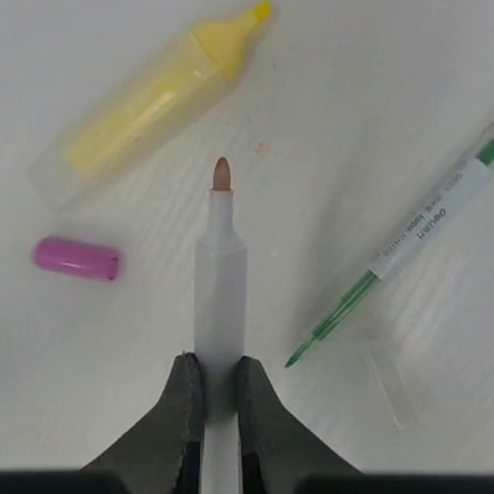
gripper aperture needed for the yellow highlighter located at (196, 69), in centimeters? About 2.4 centimeters, judging by the image.
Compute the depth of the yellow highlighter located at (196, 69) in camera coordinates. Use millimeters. 192 millimeters from the camera.
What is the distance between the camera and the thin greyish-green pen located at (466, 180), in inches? Approximately 7.3 inches.
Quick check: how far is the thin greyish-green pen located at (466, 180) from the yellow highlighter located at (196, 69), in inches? I get 3.8 inches.
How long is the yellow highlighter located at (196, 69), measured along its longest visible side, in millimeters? About 104 millimeters, I think.
